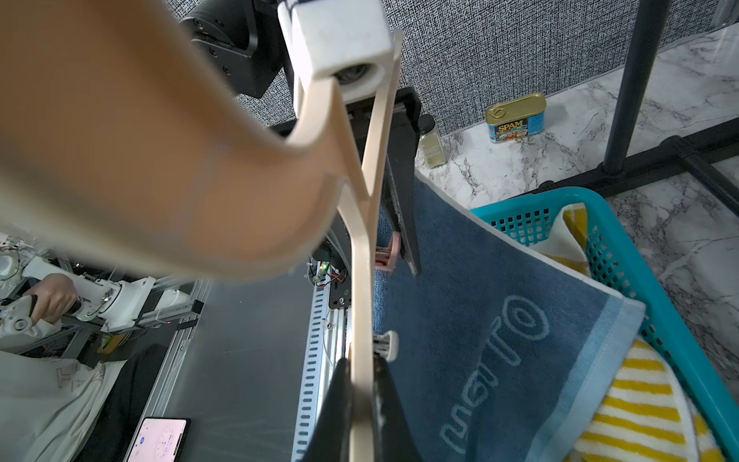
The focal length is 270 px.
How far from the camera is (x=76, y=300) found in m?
0.76

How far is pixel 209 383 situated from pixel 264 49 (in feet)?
2.13

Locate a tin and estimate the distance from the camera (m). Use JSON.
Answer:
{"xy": [515, 118], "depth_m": 0.512}

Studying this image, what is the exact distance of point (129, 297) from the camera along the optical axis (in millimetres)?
827

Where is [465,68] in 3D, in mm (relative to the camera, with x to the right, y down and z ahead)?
(211, -334, 588)

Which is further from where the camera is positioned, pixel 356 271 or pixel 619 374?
pixel 619 374

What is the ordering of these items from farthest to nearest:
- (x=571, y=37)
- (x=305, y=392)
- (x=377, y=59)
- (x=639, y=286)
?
(x=571, y=37) > (x=305, y=392) > (x=639, y=286) > (x=377, y=59)

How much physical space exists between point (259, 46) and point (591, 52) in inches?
27.36

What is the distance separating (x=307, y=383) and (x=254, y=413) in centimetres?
12.2

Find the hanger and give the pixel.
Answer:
[359,282]

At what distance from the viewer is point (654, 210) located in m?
0.38

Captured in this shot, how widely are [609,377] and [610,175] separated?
275mm

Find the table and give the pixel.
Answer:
(693, 96)

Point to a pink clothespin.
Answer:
(388,250)

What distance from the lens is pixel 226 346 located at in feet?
2.02

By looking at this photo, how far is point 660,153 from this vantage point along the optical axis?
0.38 m

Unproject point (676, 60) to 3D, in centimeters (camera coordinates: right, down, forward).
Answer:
(53.7, -27.8, 47.9)

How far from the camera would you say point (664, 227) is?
1.206 ft

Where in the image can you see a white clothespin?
(387, 343)

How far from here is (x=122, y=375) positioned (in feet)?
2.72

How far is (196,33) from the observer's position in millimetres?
184

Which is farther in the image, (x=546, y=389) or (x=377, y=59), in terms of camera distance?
(x=546, y=389)

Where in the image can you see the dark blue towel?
[485, 290]
